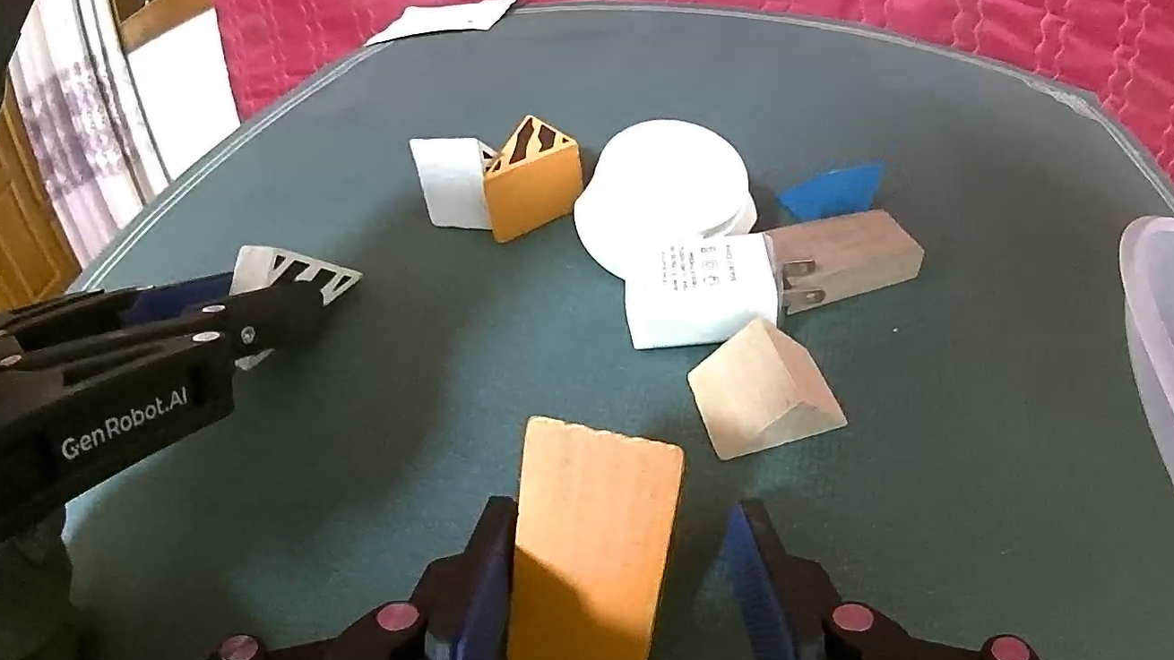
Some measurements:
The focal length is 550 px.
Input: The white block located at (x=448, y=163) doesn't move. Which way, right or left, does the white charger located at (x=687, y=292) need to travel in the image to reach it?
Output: Left.
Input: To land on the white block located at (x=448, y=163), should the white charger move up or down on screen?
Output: Up.
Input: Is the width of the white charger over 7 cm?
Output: No.
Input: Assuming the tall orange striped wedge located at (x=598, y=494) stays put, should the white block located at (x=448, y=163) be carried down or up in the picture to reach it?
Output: Down.
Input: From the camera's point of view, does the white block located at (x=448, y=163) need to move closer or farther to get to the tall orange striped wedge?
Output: Closer.
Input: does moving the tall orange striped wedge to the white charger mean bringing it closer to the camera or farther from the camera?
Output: Farther.
